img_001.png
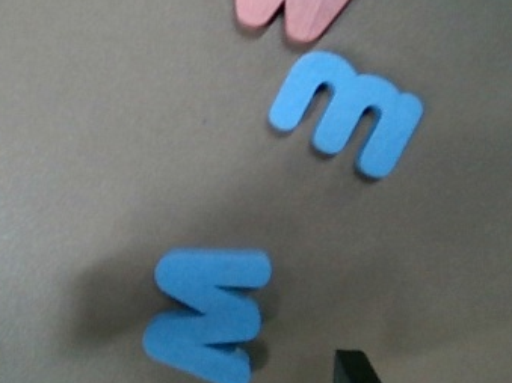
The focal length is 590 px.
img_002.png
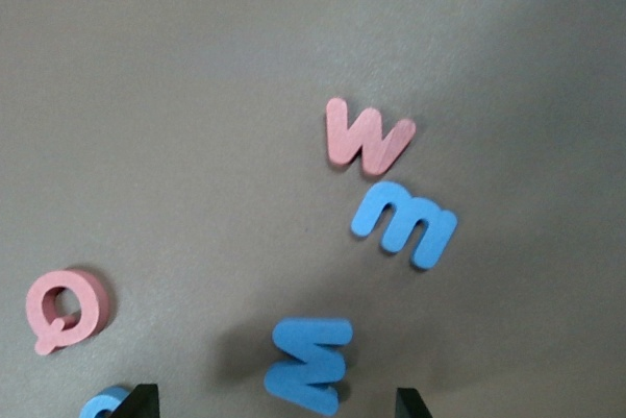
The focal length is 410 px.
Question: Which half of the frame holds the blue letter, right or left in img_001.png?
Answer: right

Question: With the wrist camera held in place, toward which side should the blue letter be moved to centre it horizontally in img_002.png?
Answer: left

